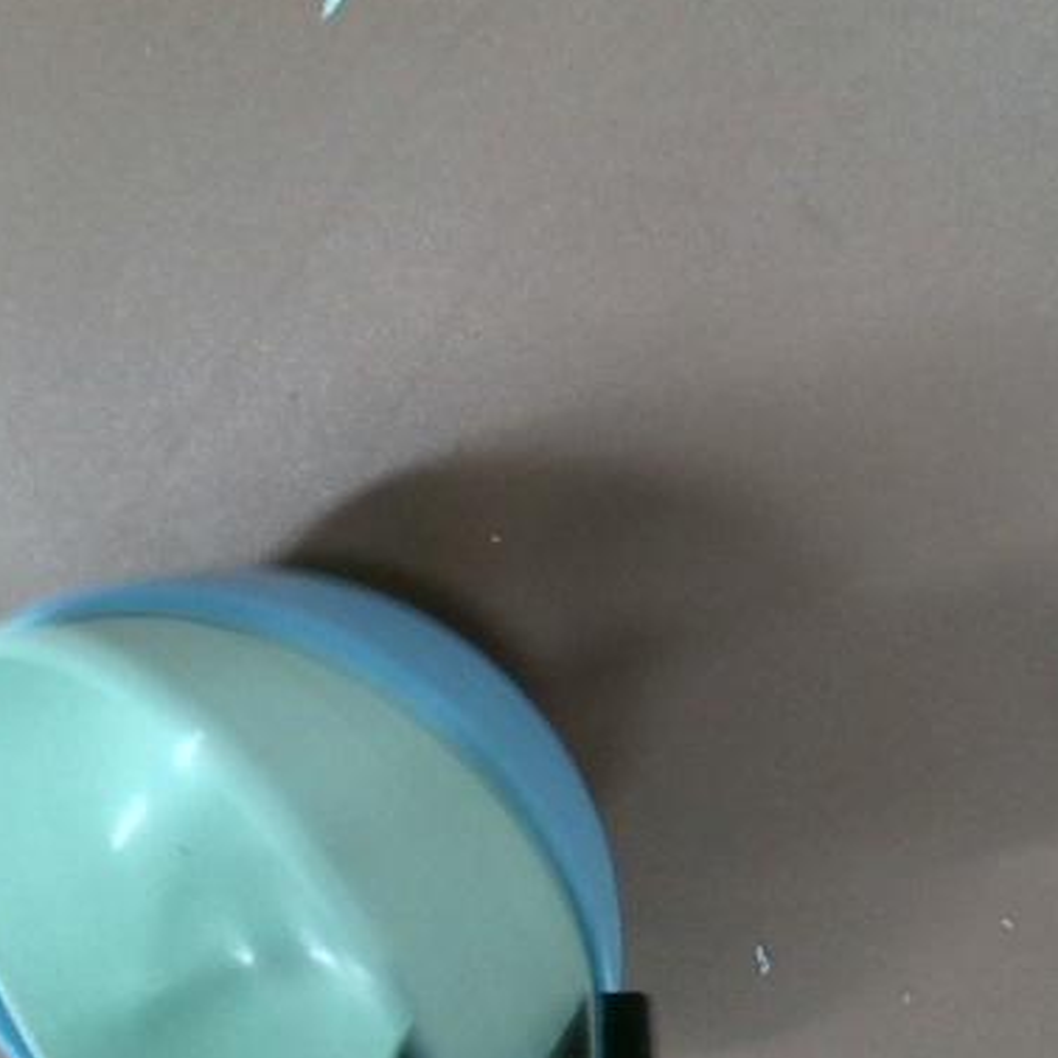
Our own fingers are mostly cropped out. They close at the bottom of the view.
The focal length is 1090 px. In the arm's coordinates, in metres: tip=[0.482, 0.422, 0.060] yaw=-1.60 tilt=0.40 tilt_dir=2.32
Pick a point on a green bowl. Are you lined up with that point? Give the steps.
Green bowl: at (237, 885)
Where the gripper would land: (632, 845)
Offset right in the picture: about -0.071 m
Offset up in the picture: about -0.002 m
Picture right, in the arm's axes = (cos(yaw), sin(yaw)) = (cos(-1.60), sin(-1.60)) = (-0.029, -1.000)
Picture up, in the arm's axes = (-sin(yaw), cos(yaw)) = (1.000, -0.029)
Move = offset right * picture right + offset up * picture up = -0.071 * (-0.029, -1.000) + (-0.002) * (1.000, -0.029) = (0.000, 0.071) m
Target = tip + move = (0.482, 0.422) + (0.000, 0.071) = (0.482, 0.493) m
Length of the move = sqrt(0.000^2 + 0.071^2) = 0.071 m
Lined up (within 0.02 m)? 0.071 >= 0.02, so no
